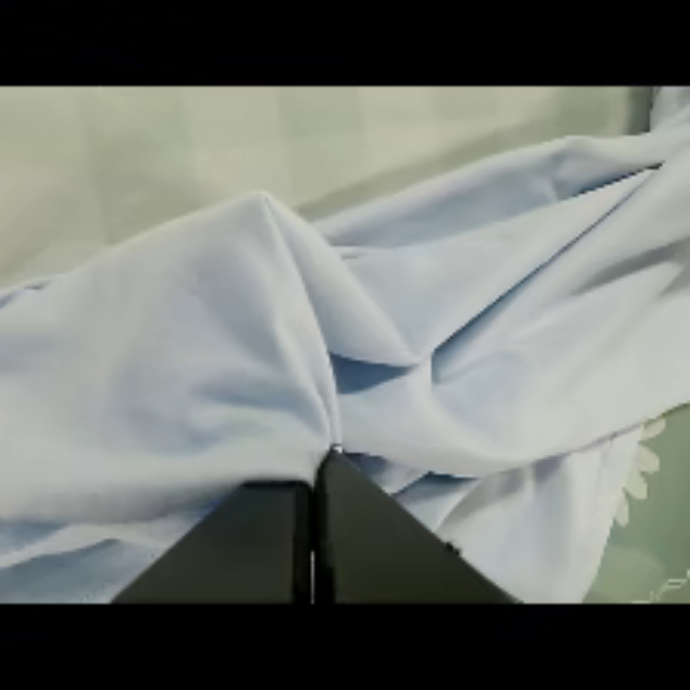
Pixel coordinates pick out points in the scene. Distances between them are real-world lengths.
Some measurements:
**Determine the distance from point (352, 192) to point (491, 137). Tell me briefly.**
roughly 0.084 m

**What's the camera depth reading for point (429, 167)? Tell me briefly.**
It's roughly 0.333 m from the lens.

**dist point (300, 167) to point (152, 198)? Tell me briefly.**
It comes to 0.064 m.

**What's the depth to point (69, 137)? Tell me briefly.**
Point (69, 137) sits about 0.254 m away.

